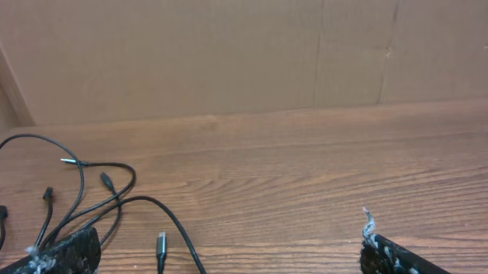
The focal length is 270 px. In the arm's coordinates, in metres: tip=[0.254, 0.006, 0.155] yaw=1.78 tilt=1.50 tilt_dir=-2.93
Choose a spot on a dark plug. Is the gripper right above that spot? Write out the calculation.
Dark plug: at (1, 210)
Where the gripper would land: below the picture
Error right in the picture ~ -0.336 m
Error up in the picture ~ 0.213 m
Picture right, in the arm's axes = (cos(yaw), sin(yaw)) = (cos(1.78), sin(1.78)) = (-0.208, 0.978)
Picture up, in the arm's axes = (-sin(yaw), cos(yaw)) = (-0.978, -0.208)
Move = error right * picture right + error up * picture up = -0.336 * (-0.208, 0.978) + 0.213 * (-0.978, -0.208) = (-0.138, -0.373) m
Target = tip + move = (0.254, 0.006) + (-0.138, -0.373) = (0.116, -0.367) m
Length of the move = sqrt((-0.138)**2 + (-0.373)**2) = 0.398 m
Lined up (within 0.02 m)? 0.398 >= 0.02, so no
